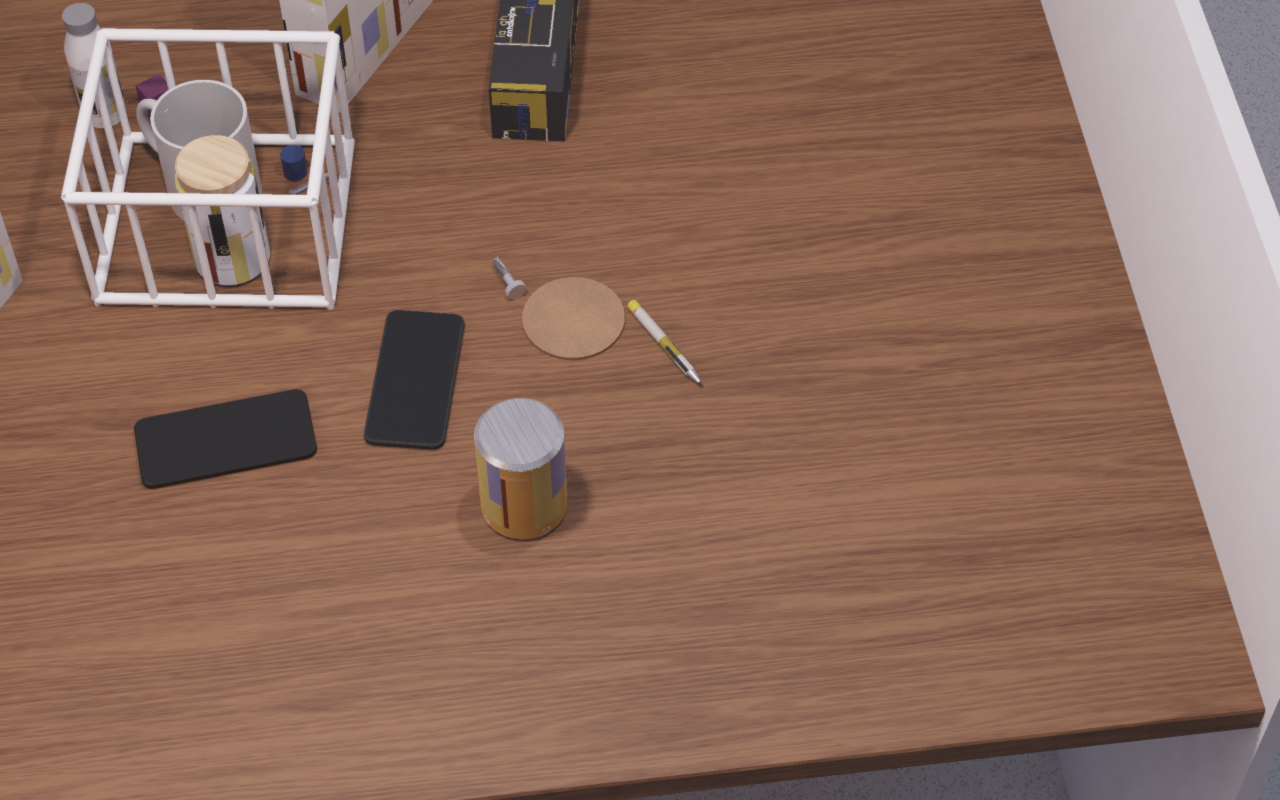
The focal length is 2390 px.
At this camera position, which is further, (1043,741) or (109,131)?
(109,131)

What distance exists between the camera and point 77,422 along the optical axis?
6.897 ft

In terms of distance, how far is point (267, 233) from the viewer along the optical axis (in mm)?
2231

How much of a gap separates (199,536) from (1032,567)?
706 mm

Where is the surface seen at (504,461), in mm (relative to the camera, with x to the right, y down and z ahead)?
(-110, 50, 1943)

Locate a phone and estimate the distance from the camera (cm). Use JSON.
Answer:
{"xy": [414, 380], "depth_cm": 211.9}

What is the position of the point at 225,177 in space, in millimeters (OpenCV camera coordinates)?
(-363, -195, 2091)

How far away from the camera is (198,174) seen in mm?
2093

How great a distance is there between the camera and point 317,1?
220.5 cm

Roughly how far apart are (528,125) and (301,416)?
1.261ft

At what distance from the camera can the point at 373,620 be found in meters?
1.982

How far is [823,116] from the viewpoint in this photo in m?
2.318

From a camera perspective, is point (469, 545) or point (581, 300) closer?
point (469, 545)

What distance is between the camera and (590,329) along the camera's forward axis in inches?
84.96

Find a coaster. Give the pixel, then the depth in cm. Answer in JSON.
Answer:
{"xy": [573, 318], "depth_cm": 216.5}

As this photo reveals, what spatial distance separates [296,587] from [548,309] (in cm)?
35.8

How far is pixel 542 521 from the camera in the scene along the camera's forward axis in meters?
2.010

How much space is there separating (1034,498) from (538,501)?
42.9 cm

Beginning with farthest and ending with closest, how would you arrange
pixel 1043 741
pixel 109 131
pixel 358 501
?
1. pixel 109 131
2. pixel 358 501
3. pixel 1043 741
